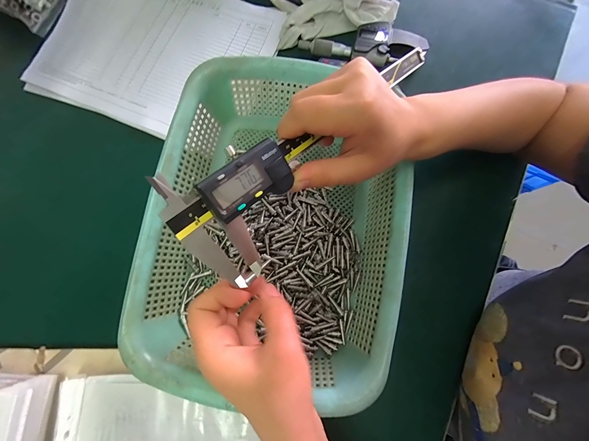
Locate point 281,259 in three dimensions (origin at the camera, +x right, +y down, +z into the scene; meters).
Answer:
(-0.014, 0.041, 0.284)

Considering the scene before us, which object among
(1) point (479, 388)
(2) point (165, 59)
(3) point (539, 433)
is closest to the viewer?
(3) point (539, 433)

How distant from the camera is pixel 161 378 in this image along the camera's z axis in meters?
0.209

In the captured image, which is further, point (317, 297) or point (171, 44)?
point (171, 44)

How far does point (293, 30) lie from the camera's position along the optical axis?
334 millimetres

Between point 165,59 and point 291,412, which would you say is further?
point 165,59

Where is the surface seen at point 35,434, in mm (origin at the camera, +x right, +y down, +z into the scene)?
(-241, 200, 247)

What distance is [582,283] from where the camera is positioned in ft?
0.615

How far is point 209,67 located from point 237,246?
0.597 ft

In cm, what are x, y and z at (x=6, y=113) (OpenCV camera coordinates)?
(-43.9, -16.3, 40.5)

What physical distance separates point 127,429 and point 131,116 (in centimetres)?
34.0

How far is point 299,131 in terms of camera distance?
0.175 meters

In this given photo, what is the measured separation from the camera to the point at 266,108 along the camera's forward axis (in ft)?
0.991

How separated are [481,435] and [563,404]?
0.216ft

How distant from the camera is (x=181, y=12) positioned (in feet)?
1.176

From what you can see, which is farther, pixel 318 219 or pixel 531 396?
pixel 318 219

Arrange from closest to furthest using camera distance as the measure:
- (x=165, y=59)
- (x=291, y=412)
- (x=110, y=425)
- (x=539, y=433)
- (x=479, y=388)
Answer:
1. (x=291, y=412)
2. (x=539, y=433)
3. (x=479, y=388)
4. (x=110, y=425)
5. (x=165, y=59)

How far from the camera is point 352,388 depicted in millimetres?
208

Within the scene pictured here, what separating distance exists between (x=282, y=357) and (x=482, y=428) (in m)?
0.182

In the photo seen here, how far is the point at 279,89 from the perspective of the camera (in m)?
0.273

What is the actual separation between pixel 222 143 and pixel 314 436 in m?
0.283

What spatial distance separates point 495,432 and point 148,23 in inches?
22.59

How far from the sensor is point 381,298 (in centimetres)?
23.1
